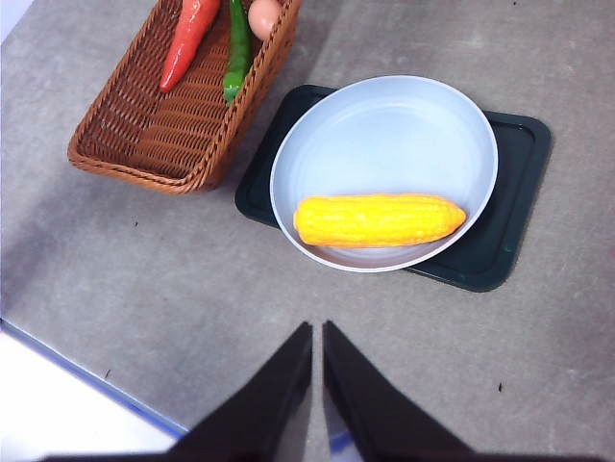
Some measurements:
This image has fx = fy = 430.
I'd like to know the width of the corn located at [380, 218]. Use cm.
4.3

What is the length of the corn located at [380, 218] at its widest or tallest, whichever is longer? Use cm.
13.6

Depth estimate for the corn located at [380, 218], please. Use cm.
34.0

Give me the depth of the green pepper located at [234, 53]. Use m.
0.482

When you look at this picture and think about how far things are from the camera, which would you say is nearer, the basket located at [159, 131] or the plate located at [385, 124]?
plate

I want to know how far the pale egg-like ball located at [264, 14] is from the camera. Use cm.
47.4

